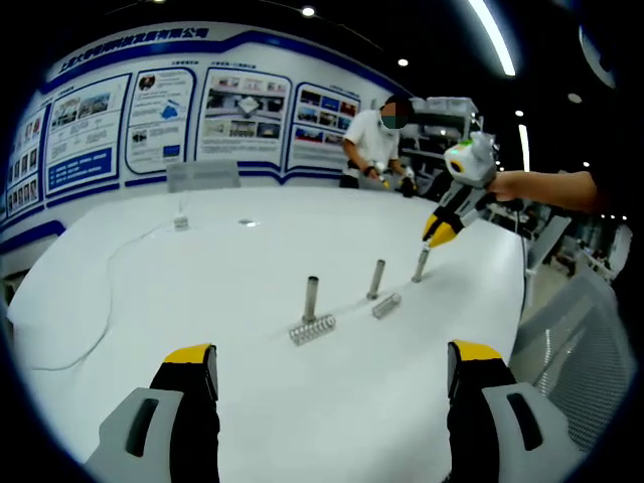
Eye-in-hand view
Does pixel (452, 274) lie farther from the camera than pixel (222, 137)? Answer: No.
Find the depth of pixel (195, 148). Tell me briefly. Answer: The depth at pixel (195, 148) is 1596 millimeters.
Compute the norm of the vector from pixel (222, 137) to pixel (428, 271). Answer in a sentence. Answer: The direct distance between pixel (222, 137) and pixel (428, 271) works out to 2129 millimeters.
